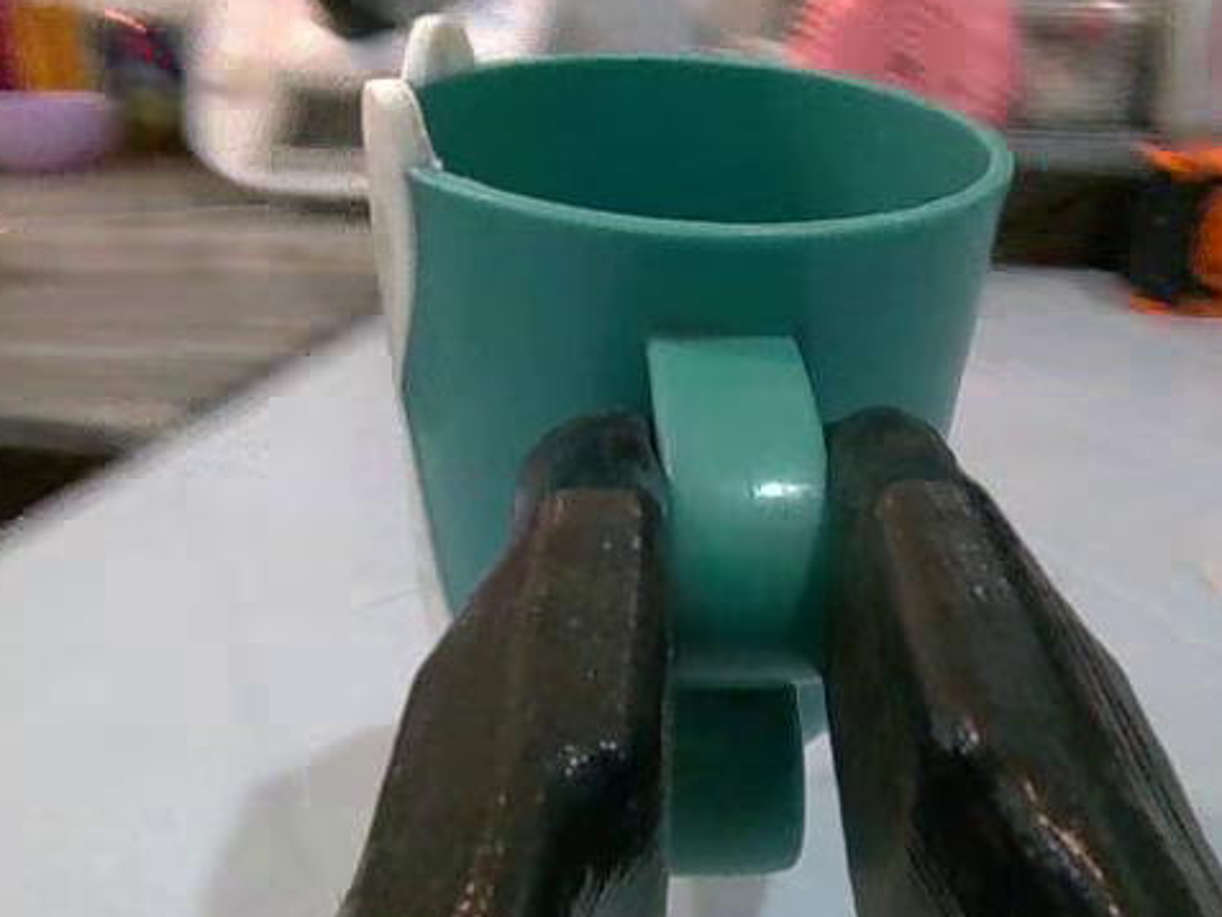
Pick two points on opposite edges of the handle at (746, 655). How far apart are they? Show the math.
Real size ~ 5.1 cm
Edges: (733, 338), (756, 873)
Size in the image = sqrt((756 - 733)**2 + (873 - 338)**2) = 535 px
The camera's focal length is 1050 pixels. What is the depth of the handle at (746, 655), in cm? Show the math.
Depth = focal length * real size / size in the image = 1050 * 5.1 / 535 = 10.0 cm
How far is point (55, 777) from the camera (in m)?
0.22
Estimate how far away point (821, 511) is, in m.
0.08
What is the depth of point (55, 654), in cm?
26.6
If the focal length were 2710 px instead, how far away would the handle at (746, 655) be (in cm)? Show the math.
Depth = focal length * real size / size in the image = 2710 * 5.1 / 535 = 25.8 cm
